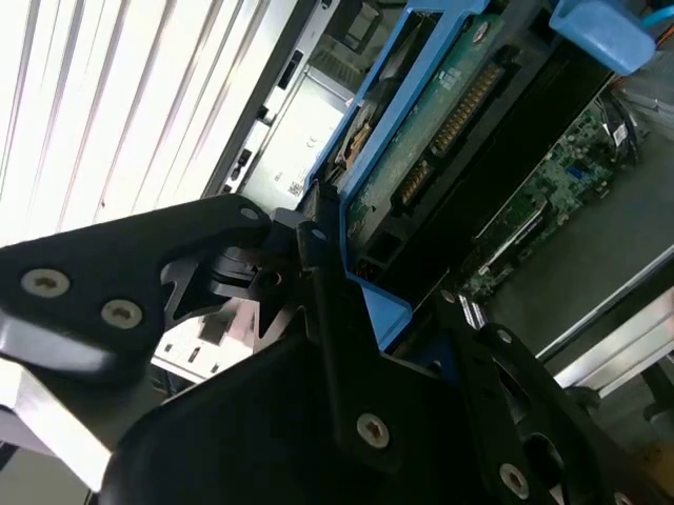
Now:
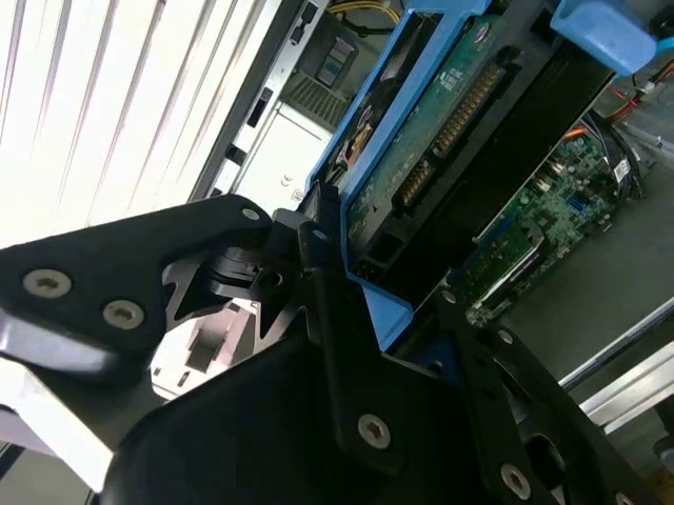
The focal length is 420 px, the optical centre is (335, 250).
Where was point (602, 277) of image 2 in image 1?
[601, 239]
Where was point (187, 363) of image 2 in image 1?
[200, 335]
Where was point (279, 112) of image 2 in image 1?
[307, 75]
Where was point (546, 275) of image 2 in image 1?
[546, 242]
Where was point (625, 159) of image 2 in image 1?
[623, 124]
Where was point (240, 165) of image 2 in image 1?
[269, 126]
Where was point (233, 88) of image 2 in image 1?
[262, 51]
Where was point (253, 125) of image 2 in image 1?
[283, 87]
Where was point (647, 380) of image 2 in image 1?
[639, 344]
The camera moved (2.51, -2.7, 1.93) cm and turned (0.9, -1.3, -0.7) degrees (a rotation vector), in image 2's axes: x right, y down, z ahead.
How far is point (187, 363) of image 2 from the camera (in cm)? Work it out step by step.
Same point in image 1: (200, 335)
Lens distortion: small
Without the rotation = (200, 335) rotated by (-0.9, 1.3, 0.7) degrees = (209, 340)
Parallax in y = 340 - 363 = -23 px
Pixels from centre = 340 - 250 = 90 px
Depth = (focal length * move down - pixels from centre * move ahead) / parallax = (420 * (-2.7) - 90 * 1.93) / (-23) = (-1134 - 173.7) / (-23) = -1307.7 / (-23) = 56.9 cm
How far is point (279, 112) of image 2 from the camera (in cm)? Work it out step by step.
Same point in image 1: (307, 75)
Lens distortion: small
Without the rotation = (307, 75) rotated by (-0.9, 1.3, 0.7) degrees = (319, 83)
Parallax in x = 319 - 279 = 40 px
Pixels from centre = 319 - 335 = -16 px
Depth = (focal length * move right - pixels from centre * move ahead) / parallax = (420 * 2.51 - (-16) * 1.93) / 40 = (1054.2 - (-30.88)) / 40 = 1085.08 / 40 = 27.1 cm
